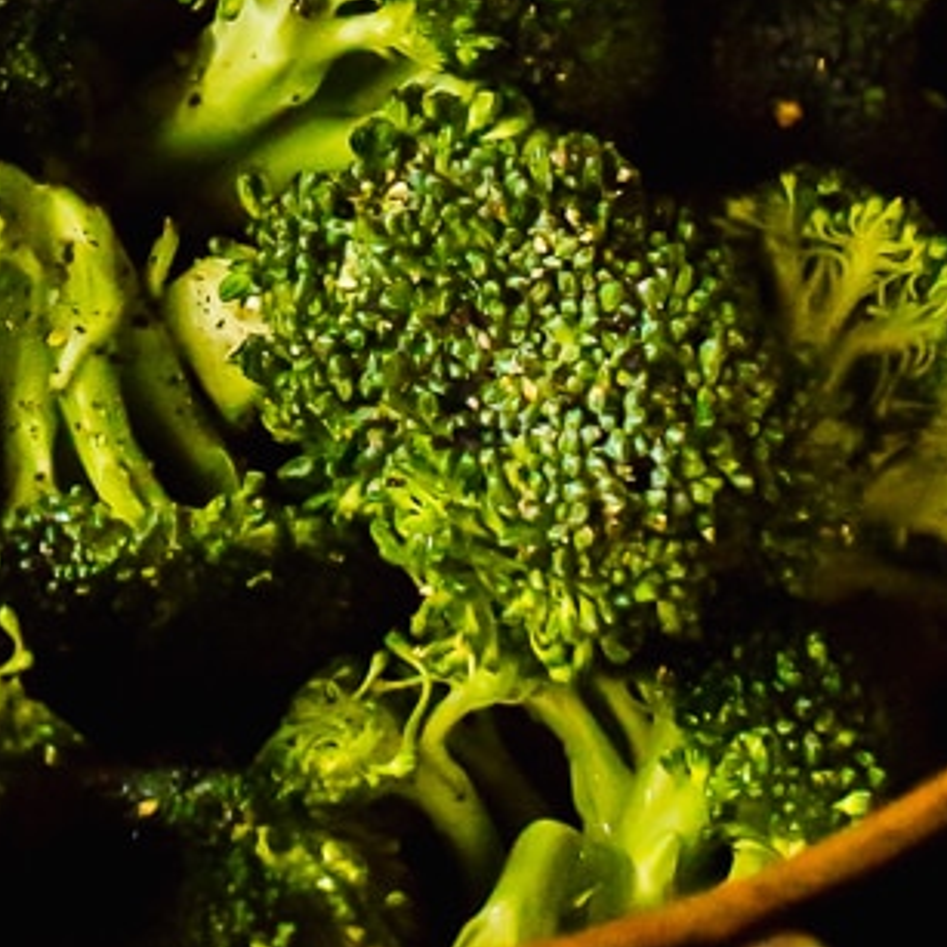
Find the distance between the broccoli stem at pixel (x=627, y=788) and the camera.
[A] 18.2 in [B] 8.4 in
A
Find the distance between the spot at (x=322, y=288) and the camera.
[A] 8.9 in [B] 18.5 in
B
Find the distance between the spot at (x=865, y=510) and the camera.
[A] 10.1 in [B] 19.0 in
B
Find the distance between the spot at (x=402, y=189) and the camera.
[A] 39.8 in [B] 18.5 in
B
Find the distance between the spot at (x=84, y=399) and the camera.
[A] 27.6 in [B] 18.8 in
B
